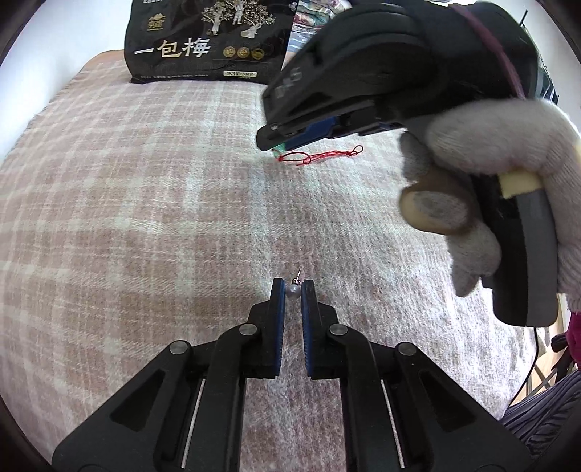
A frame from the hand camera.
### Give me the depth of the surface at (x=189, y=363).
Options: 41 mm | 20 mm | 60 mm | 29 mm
60 mm

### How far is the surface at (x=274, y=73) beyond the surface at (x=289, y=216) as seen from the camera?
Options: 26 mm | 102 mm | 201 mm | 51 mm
102 mm

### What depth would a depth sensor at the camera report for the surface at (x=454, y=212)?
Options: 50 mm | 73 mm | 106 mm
73 mm

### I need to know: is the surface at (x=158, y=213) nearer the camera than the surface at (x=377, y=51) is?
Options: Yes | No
No

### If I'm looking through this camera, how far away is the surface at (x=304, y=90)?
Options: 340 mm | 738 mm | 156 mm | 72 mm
72 mm

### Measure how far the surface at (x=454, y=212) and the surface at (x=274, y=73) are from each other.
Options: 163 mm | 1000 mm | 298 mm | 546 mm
298 mm

